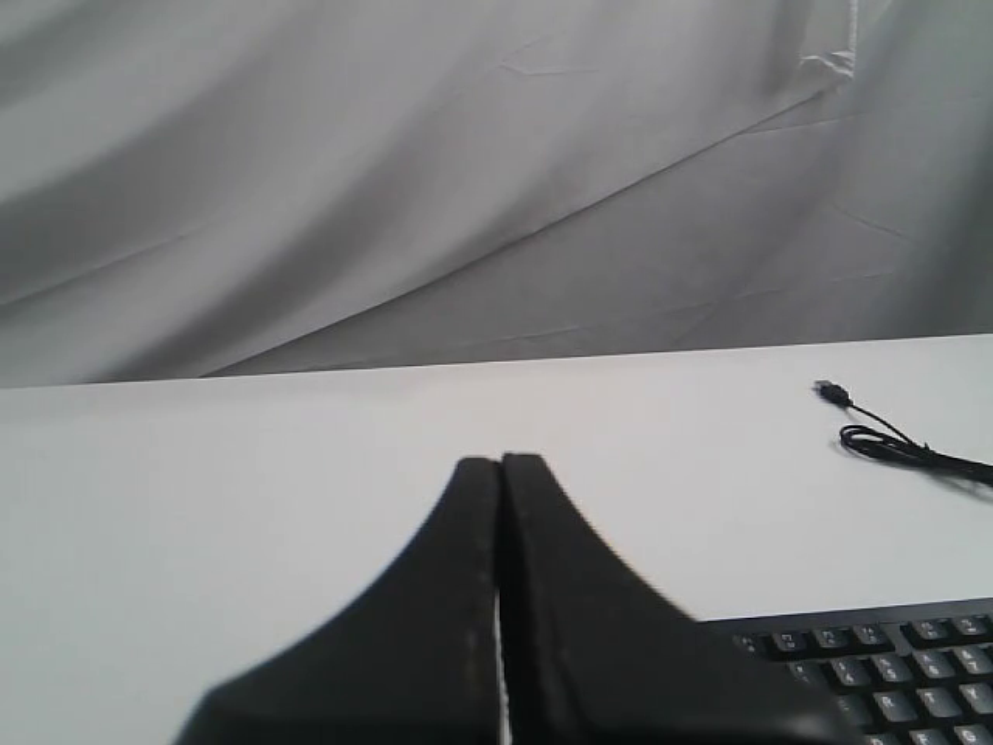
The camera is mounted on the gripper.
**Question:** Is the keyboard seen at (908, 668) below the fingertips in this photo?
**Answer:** yes

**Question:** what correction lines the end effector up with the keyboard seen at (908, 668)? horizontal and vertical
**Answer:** 12.3 centimetres to the right, 10.3 centimetres down

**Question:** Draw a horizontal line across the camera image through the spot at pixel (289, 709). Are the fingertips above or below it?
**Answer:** above

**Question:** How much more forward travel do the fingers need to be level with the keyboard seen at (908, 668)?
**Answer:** 8.2 centimetres

